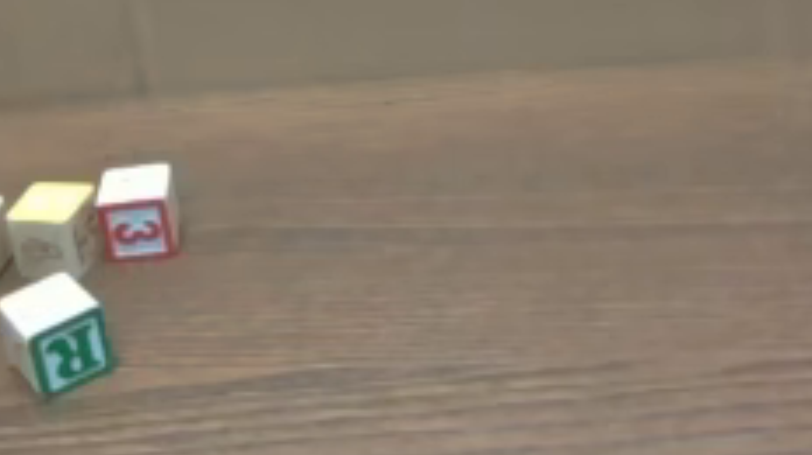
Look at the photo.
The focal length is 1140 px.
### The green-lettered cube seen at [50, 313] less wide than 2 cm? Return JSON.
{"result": false}

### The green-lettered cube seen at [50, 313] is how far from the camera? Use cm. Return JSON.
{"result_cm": 40.8}

